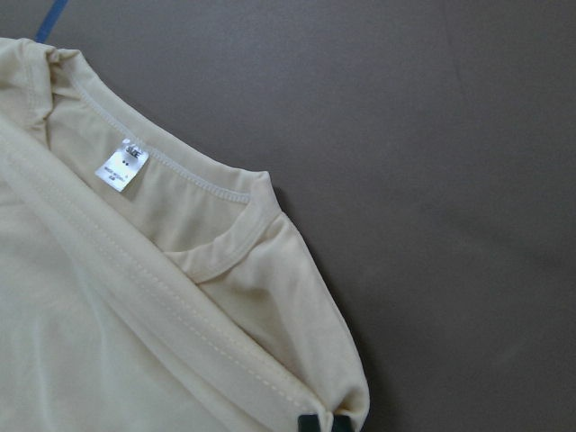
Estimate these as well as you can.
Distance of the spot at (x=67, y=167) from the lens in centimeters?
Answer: It's about 24.2 cm away.
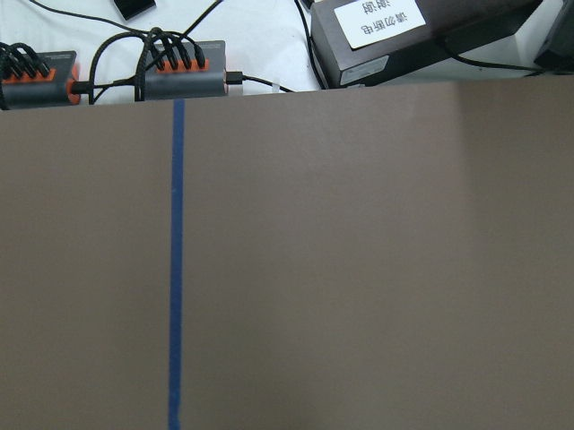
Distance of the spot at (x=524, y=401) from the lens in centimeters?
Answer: It's about 32.6 cm away.
